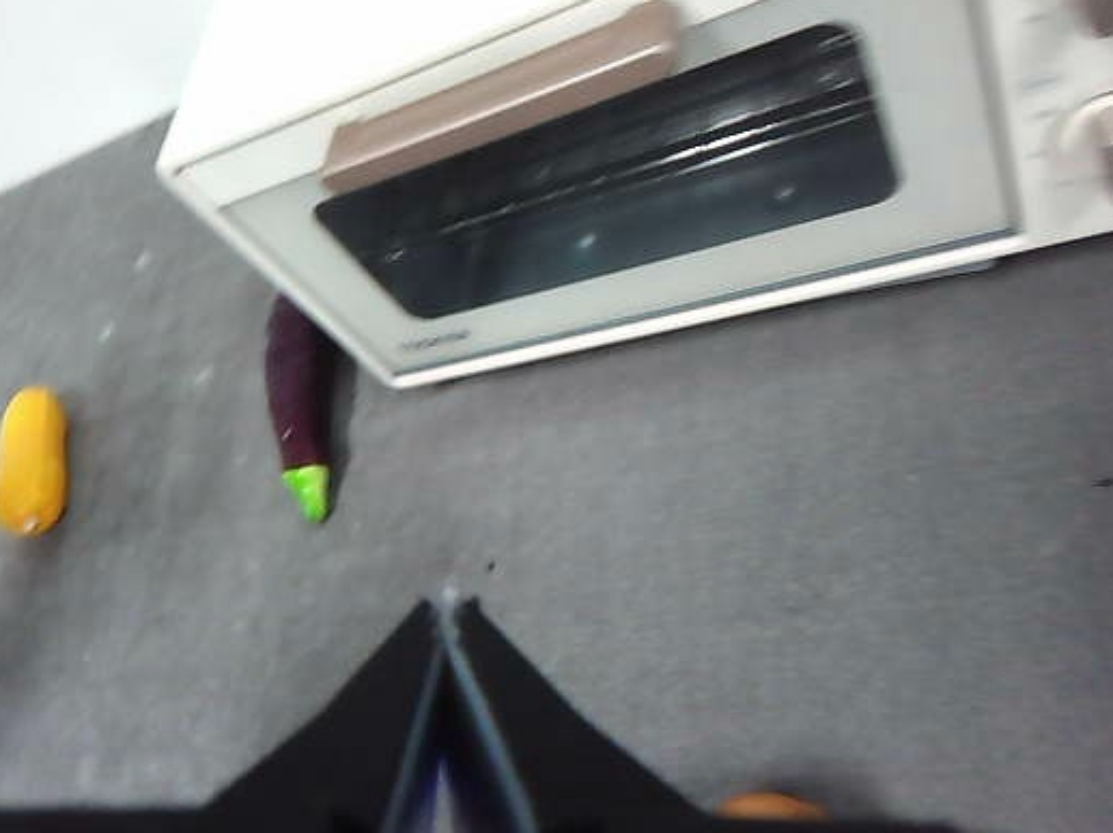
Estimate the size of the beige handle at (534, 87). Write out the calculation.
Actual size ≈ 13.0 cm
Endpoints: (321, 173), (679, 29)
Size in pixels = sqrt((679 - 321)^2 + (173 - 29)^2) = 386 px
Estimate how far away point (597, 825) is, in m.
0.064
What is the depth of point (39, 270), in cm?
85.3
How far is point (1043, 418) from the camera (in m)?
0.366
